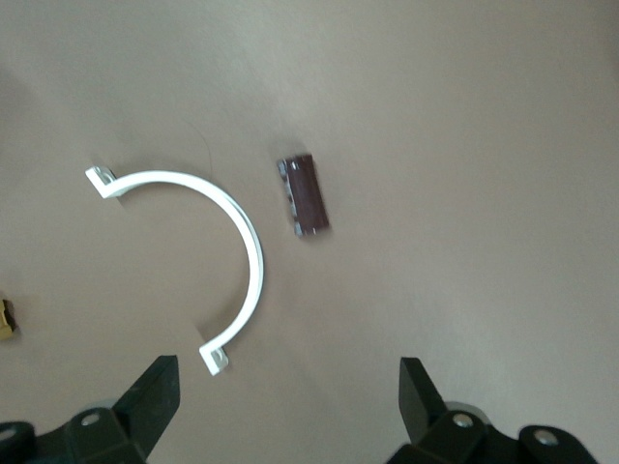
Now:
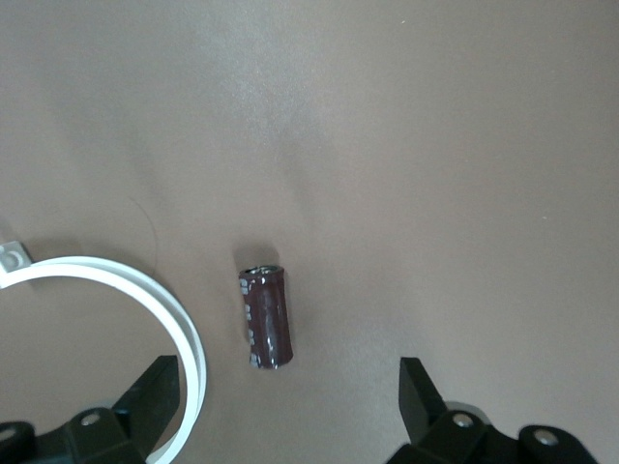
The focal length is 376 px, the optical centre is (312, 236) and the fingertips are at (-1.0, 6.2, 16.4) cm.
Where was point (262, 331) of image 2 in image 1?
[301, 203]
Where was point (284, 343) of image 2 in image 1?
[320, 211]
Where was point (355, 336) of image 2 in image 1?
[379, 207]
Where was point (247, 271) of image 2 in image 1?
[283, 158]
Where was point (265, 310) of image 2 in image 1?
[301, 186]
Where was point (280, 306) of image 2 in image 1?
[312, 183]
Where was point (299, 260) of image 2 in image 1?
[324, 152]
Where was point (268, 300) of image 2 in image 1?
[302, 178]
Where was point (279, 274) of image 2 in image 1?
[308, 157]
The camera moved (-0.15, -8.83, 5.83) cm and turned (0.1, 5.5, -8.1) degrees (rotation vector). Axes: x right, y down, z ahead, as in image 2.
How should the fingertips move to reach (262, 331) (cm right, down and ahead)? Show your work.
Match in image 1: (301, 203)
Lens distortion: small
Corrected for the turn = (301, 203) rotated by (-0.1, -5.5, 8.1) degrees = (270, 200)
Disparity in y = 200 − 331 = -131 px
Pixels from centre = 200 − 236 = -36 px
Depth = (focal length × move down − pixels from centre × move ahead) / disparity = (376 × (-8.83) − (-36) × 5.83) / (-131) = (-3320.08 − (-209.88)) / (-131) = -3110.2 / (-131) = 23.7 cm
Right of the camera = (x − centre x) × depth / focal length = (262 − 312) × 23.7 / 376 = -3.2 cm
Down from the camera = (y − centre y) × depth / focal length = (331 − 236) × 23.7 / 376 = 6.0 cm
From the fingertips = (right, down, depth) − fingertips = (-3.2, 6.0, 23.7) − (-1.0, 6.2, 16.4) = (-2.2, -0.2, 7.3) cm
Would the fingertips close on that exact spot? no
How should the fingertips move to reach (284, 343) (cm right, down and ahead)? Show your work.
Match in image 1: (320, 211)
Lens distortion: small
Corrected for the turn = (320, 211) rotated by (-0.1, -5.5, 8.1) degrees = (287, 210)
Disparity in y = 210 − 343 = -133 px
Pixels from centre = 210 − 236 = -26 px
Depth = (focal length × move down − pixels from centre × move ahead) / disparity = (376 × (-8.83) − (-26) × 5.83) / (-133) = (-3320.08 − (-151.58)) / (-133) = -3168.5 / (-133) = 23.8 cm
Right of the camera = (x − centre x) × depth / focal length = (284 − 312) × 23.8 / 376 = -1.8 cm
Down from the camera = (y − centre y) × depth / focal length = (343 − 236) × 23.8 / 376 = 6.8 cm
From the fingertips = (right, down, depth) − fingertips = (-1.8, 6.8, 23.8) − (-1.0, 6.2, 16.4) = (-0.8, 0.6, 7.4) cm
Would the fingertips close on that exact spot? no
